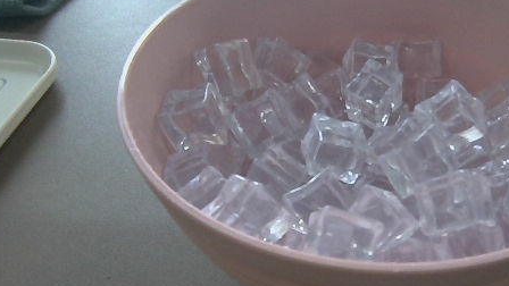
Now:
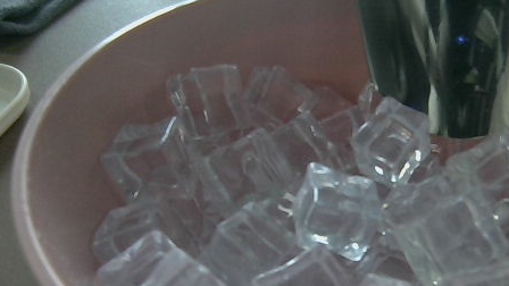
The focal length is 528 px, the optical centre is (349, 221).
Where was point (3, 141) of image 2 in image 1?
[41, 106]
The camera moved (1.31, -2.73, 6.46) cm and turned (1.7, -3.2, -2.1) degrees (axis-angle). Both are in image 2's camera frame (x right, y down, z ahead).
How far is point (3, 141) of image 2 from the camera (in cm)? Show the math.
Same point in image 1: (41, 106)
Lens distortion: small
With the camera's turn undone = (41, 106) rotated by (-1.7, 3.2, 2.1) degrees = (85, 115)
Disparity in x = 85 - 3 = 82 px
Pixels from centre = 85 - 349 = -264 px
Depth = (focal length · move right - pixels from centre · move ahead) / disparity = (528 · 1.31 - (-264) · 6.46) / 82 = (691.68 - (-1705.44)) / 82 = 2397.12 / 82 = 29.2 cm
